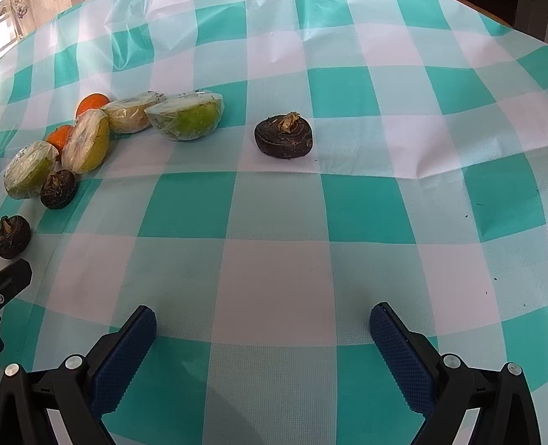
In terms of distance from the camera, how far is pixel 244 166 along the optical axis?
177mm

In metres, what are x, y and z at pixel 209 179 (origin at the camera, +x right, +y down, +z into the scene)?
(-0.043, -0.029, 0.169)

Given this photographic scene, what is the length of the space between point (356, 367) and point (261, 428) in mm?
50

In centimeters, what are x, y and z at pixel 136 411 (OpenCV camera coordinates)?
(-6.3, 8.6, 8.1)

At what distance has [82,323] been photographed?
105 millimetres

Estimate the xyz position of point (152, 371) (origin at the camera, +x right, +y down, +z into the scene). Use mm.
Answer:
(-56, 69, 95)

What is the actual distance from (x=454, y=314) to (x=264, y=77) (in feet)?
0.79

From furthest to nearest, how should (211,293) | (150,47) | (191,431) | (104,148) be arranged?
1. (150,47)
2. (104,148)
3. (211,293)
4. (191,431)

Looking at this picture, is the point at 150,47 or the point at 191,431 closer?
the point at 191,431

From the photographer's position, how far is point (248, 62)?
0.719 ft

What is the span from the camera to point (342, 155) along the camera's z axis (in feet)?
0.60

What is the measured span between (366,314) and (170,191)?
141 millimetres

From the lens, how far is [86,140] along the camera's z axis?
0.16 meters

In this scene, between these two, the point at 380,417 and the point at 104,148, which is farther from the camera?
the point at 104,148

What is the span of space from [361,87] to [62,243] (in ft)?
0.88

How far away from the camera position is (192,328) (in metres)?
0.11

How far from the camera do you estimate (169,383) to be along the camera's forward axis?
92 mm

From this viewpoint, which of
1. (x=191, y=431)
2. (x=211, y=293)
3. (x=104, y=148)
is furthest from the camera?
(x=104, y=148)

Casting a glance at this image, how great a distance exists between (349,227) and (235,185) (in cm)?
7.7

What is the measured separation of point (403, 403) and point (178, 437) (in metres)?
0.10

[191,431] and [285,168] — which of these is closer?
[191,431]

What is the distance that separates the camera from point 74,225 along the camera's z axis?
146mm

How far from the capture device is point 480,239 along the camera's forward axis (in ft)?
0.45
